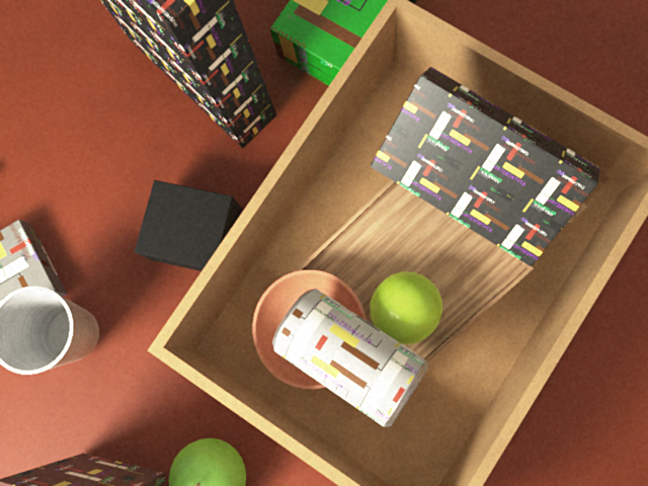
(1) From where the camera is, is the box at x=484, y=166 the more distant one compared to the cup at x=44, y=331?
Solution: no
(2) Point x=500, y=16 and the cup at x=44, y=331: distance?
Solution: 601 mm
(3) how about point x=347, y=213, is it farther than 600 mm from the camera
Solution: yes
(4) Please verify whether the lens is less than 1000 mm from point x=96, y=132.
Solution: yes
(5) How far does the camera sit from the can at x=349, y=355?
Solution: 561 mm
(6) is point x=147, y=267 nearer to camera compared to point x=382, y=355
Solution: no
